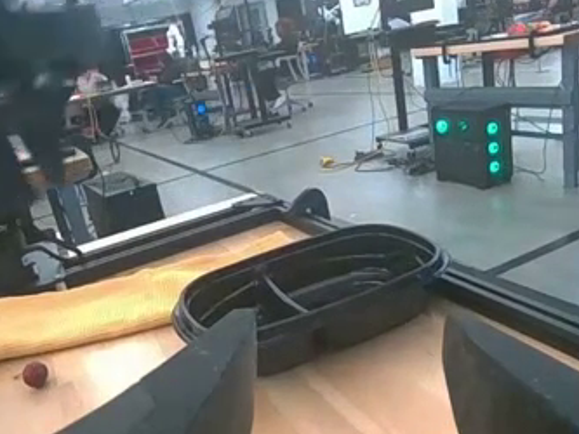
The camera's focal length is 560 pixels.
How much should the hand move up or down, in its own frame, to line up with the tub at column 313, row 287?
16.1 centimeters down.
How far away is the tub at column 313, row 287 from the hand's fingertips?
Roughly 43.3 centimeters.
